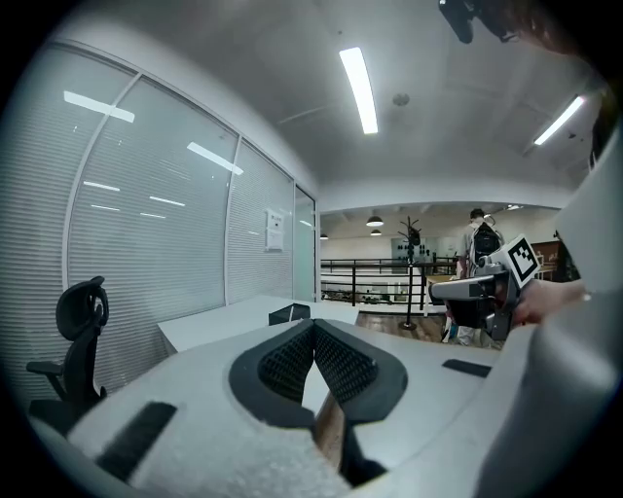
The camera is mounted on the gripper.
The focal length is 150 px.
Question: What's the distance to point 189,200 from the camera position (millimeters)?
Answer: 844

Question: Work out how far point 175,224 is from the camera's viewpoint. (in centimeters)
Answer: 76

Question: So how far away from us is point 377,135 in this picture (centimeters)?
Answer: 230

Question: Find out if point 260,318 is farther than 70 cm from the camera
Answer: Yes.

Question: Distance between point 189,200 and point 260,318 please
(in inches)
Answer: 38

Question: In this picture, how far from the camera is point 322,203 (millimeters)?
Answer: 3191

